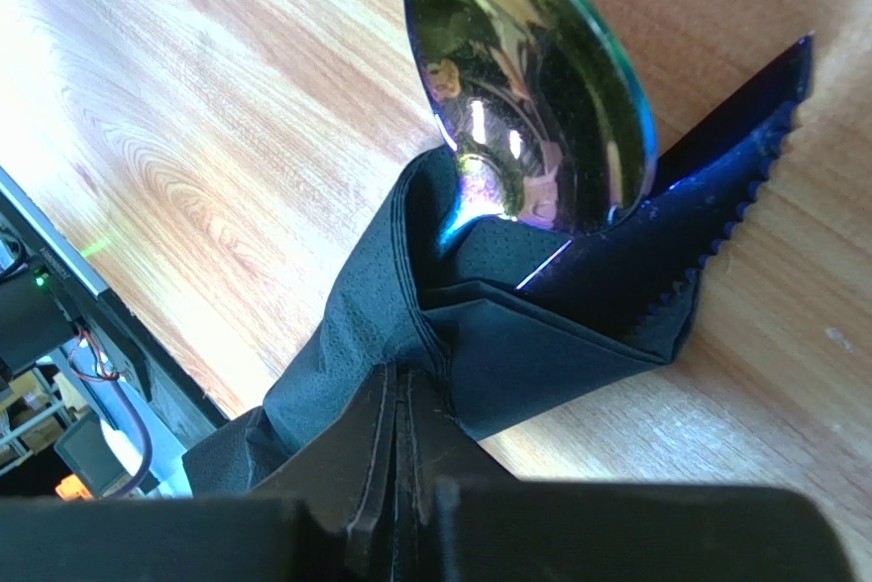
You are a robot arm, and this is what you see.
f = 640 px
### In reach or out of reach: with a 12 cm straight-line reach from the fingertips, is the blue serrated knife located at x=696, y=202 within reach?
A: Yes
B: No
A

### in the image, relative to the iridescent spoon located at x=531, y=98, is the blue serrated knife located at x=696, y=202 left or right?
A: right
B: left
A

